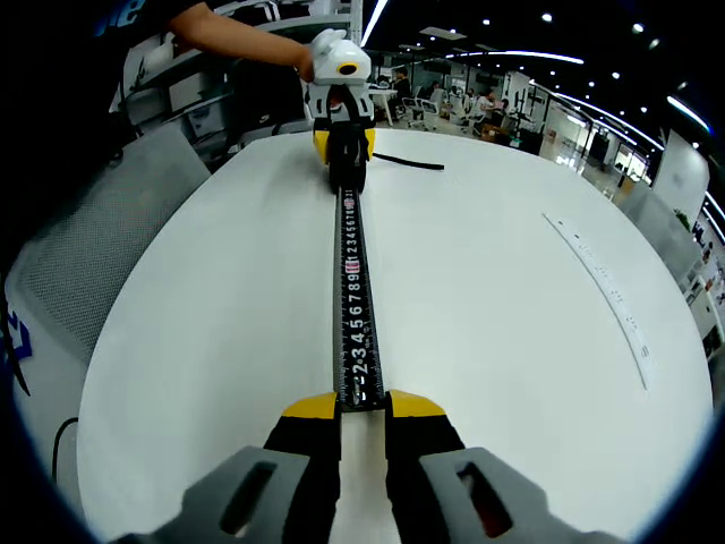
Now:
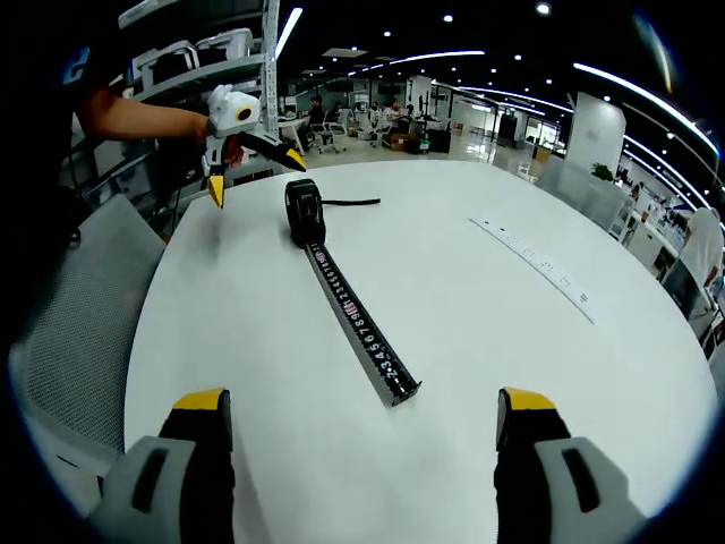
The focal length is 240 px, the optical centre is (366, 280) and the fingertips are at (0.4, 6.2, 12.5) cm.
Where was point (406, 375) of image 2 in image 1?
[376, 377]
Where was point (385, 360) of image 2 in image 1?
[361, 347]
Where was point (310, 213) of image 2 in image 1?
[347, 152]
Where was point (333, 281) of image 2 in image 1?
[349, 231]
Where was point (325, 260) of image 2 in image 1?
[353, 207]
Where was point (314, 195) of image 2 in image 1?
[357, 136]
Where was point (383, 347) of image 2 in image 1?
[367, 328]
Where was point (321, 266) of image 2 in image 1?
[344, 213]
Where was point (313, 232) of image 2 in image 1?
[349, 176]
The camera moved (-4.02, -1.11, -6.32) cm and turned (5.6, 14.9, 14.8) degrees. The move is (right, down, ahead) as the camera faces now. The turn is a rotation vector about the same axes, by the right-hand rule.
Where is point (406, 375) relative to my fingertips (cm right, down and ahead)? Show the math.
Match in image 1: (376, 377)
Lens distortion: small
Without the rotation = (376, 377) rotated by (-5.6, -14.9, -14.8) degrees = (342, 409)
Shift in x = 342 − 406 = -64 px
Pixels from centre = 342 − 366 = -24 px
Depth = (focal length × move right − pixels from centre × move ahead) / shift = (240 × (-4.02) − (-24) × (-6.32)) / (-64) = (-964.8 − 151.68) / (-64) = -1116.48 / (-64) = 17.4 cm
Right of the camera ≈ 3.1 cm
Down from the camera ≈ 7.3 cm
Offset = (right, down, depth) − fingertips = (3.1, 7.3, 17.4) − (0.4, 6.2, 12.5) = (2.7, 1.1, 4.9) cm
Between the fingers? no
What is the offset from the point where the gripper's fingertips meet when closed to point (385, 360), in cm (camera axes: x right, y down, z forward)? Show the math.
Match in image 1: (361, 347)
Lens distortion: small
Without the rotation = (361, 347) rotated by (-5.6, -14.9, -14.8) degrees = (318, 383)
Shift in x = 318 − 385 = -67 px
Pixels from centre = 318 − 366 = -48 px
Depth = (focal length × move right − pixels from centre × move ahead) / shift = (240 × (-4.02) − (-48) × (-6.32)) / (-67) = (-964.8 − 303.36) / (-67) = -1268.16 / (-67) = 18.9 cm
Right of the camera ≈ 1.6 cm
Down from the camera ≈ 6.6 cm
Offset = (right, down, depth) − fingertips = (1.6, 6.6, 18.9) − (0.4, 6.2, 12.5) = (1.2, 0.4, 6.4) cm
Between the fingers? no
